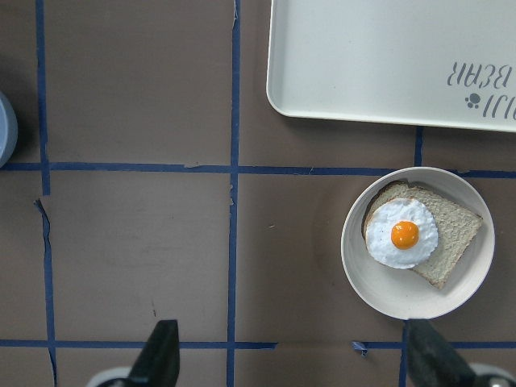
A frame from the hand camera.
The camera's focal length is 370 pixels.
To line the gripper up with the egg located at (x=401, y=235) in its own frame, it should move 0.162 m to the right and 0.028 m down.
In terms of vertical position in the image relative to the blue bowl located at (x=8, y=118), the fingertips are further down.
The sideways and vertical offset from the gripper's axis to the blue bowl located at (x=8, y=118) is 0.303 m to the left and 0.114 m up.
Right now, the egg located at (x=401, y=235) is 0.347 m from the gripper tips.
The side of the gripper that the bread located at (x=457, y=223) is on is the right.
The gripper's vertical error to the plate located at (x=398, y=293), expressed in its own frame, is 0.115 m down.
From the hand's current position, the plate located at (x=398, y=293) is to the right.
